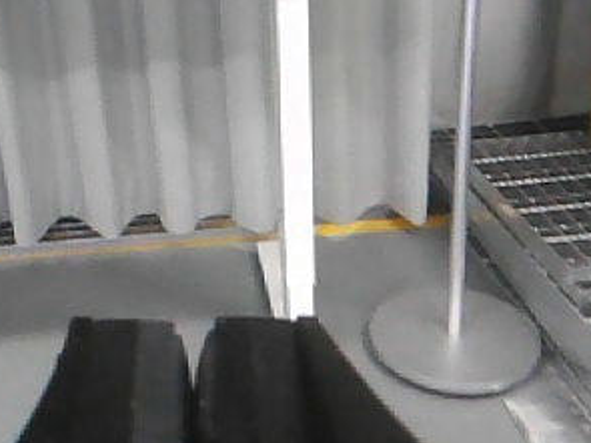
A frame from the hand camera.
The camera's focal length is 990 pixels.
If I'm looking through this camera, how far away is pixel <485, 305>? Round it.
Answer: Somewhere near 1.8 metres.
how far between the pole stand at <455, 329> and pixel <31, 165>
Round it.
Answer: It's about 0.9 metres.
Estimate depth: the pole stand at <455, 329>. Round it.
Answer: 1.7 metres or so.
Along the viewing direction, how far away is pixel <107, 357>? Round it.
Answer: 0.1 metres from the camera.
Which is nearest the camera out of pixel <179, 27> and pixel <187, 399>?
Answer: Closer: pixel <187, 399>
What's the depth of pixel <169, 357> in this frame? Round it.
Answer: I'd estimate 0.1 metres.
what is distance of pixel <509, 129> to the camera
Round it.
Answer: 2.2 metres.
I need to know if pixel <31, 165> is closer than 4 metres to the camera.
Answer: yes
